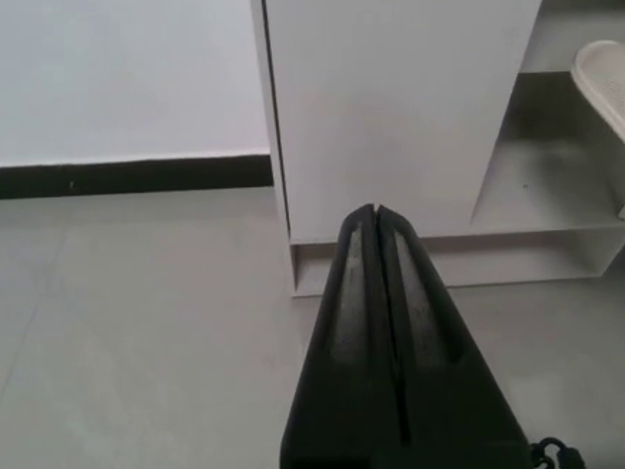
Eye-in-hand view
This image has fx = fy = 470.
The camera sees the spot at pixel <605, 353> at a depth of 556 millimeters.
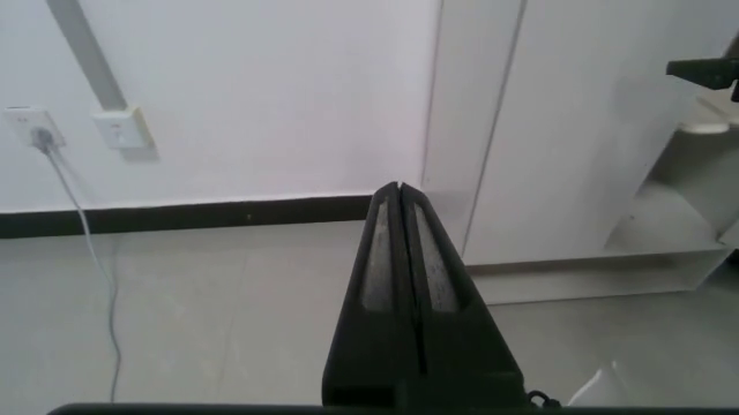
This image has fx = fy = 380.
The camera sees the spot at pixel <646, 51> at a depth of 336 millimeters.
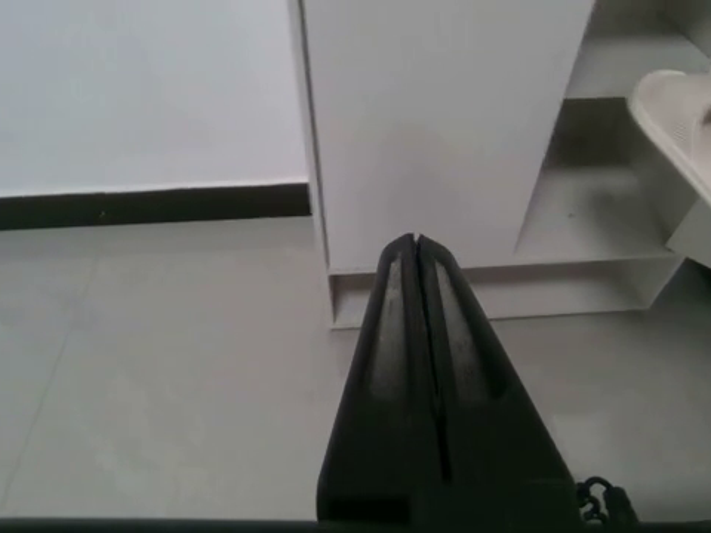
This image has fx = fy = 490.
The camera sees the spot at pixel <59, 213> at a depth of 695 millimeters.
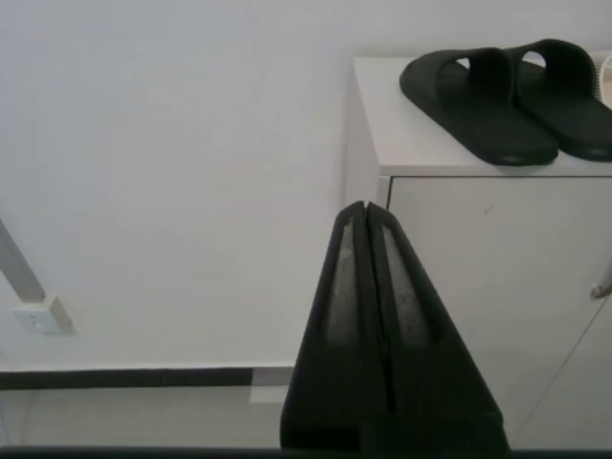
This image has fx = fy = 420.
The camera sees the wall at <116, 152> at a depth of 514 millimeters.
